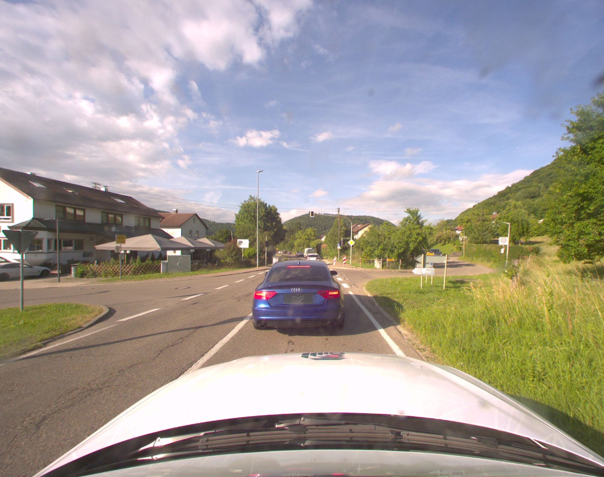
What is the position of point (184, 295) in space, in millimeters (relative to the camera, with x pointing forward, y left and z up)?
(10926, 4697, -2312)

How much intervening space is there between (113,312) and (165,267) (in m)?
16.4

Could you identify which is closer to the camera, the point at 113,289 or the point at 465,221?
the point at 113,289

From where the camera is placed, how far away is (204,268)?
27.6 meters

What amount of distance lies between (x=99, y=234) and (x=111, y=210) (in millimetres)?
4449

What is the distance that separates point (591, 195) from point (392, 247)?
18.9 metres

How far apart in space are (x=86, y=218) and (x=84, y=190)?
6.76m

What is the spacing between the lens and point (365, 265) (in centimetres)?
2899

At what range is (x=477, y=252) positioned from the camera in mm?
37938

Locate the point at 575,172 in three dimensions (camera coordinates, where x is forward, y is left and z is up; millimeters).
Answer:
(8959, -9855, 2349)

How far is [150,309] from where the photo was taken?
8.25 metres

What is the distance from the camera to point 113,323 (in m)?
6.57

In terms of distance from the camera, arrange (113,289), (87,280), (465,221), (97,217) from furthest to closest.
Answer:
(465,221), (97,217), (87,280), (113,289)

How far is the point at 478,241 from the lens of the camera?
42.5 metres

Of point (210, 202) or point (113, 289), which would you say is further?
point (210, 202)

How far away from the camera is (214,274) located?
21458 mm

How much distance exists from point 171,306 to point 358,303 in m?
5.80

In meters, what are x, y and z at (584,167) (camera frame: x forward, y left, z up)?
(8.93, -10.17, 2.52)

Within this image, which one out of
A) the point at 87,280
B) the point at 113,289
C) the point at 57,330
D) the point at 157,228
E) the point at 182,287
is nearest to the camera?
the point at 57,330

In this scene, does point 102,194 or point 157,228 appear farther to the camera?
point 157,228

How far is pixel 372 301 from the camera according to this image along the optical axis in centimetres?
801

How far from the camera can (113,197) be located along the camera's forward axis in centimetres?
3910

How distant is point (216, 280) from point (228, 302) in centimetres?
916
